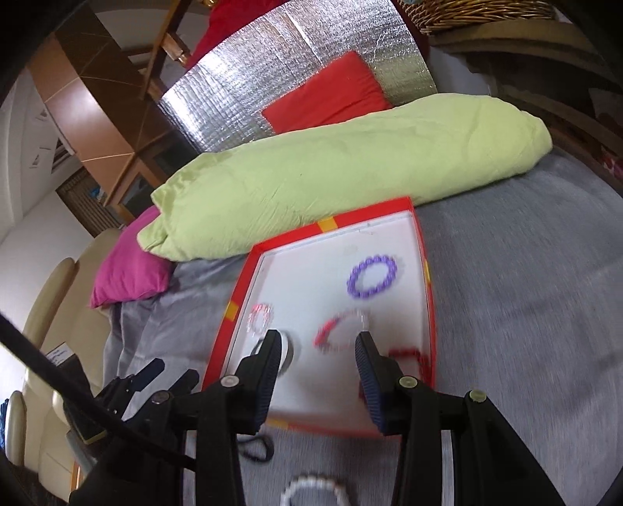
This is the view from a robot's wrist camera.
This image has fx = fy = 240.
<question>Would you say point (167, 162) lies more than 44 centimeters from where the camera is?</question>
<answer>Yes</answer>
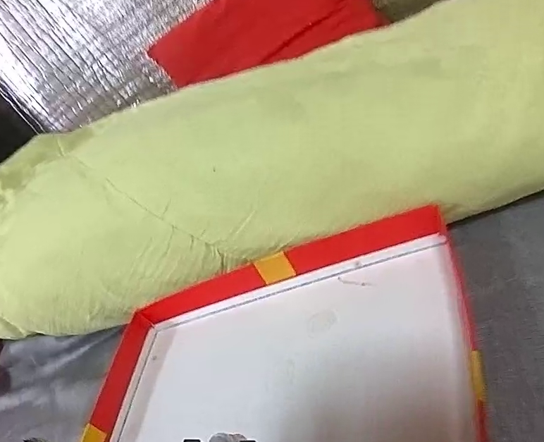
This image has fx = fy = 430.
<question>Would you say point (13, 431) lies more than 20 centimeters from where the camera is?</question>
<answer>Yes</answer>
